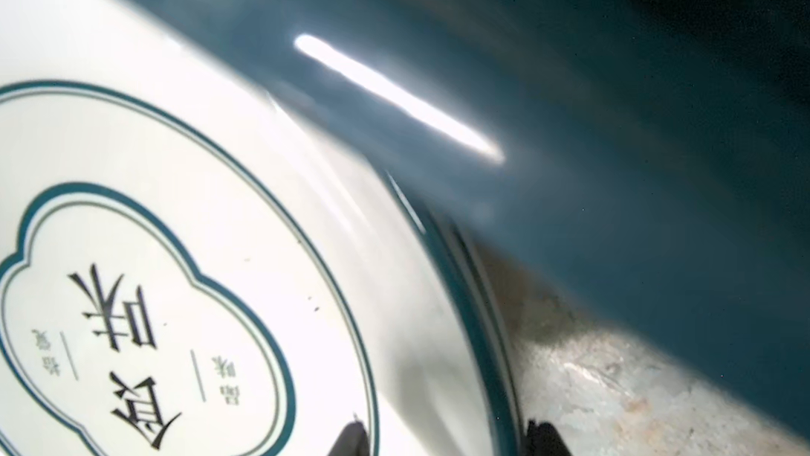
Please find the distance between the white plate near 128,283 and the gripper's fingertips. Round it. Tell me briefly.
Measured at the fingertips, my distance to the white plate near 128,283 is 8 centimeters.
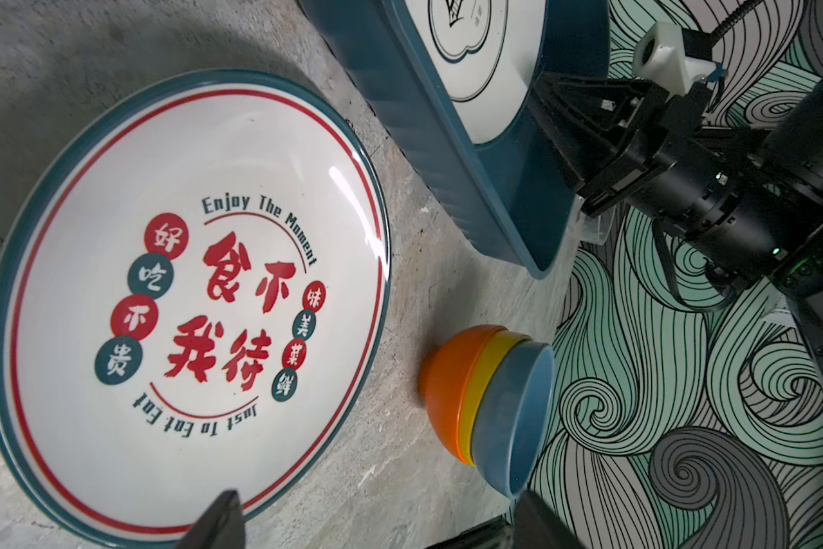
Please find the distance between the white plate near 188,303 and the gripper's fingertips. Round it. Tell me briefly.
Measured at the fingertips, my distance to the white plate near 188,303 is 13 centimeters.
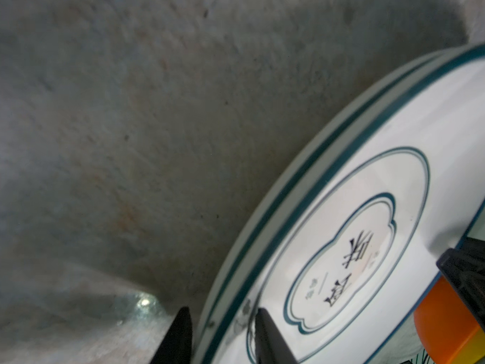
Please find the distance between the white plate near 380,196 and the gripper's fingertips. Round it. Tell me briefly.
Measured at the fingertips, my distance to the white plate near 380,196 is 9 centimeters.
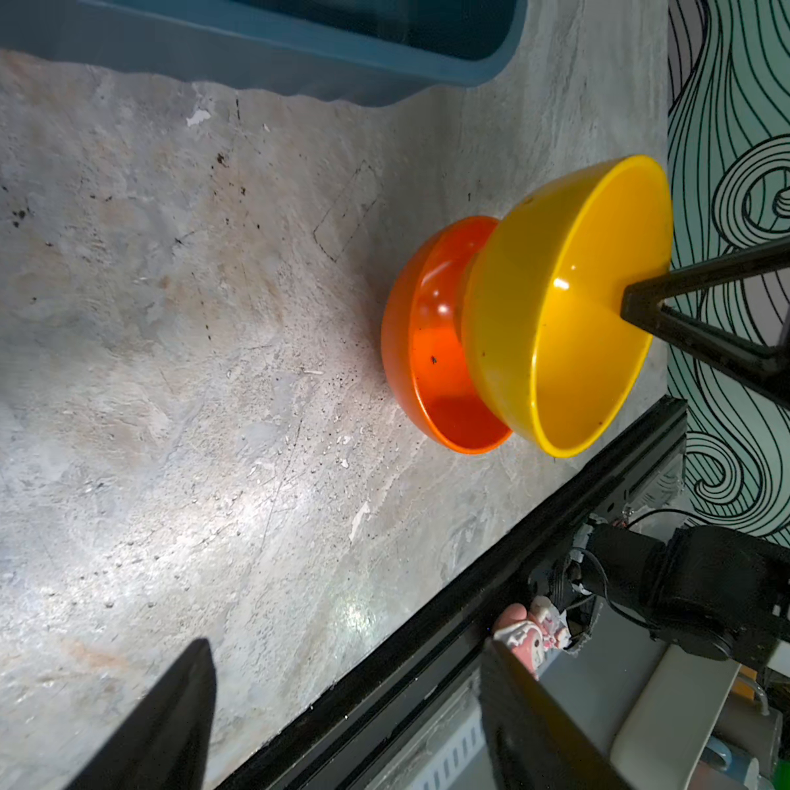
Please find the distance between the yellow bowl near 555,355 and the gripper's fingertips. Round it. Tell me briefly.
Measured at the fingertips, my distance to the yellow bowl near 555,355 is 19 centimeters.
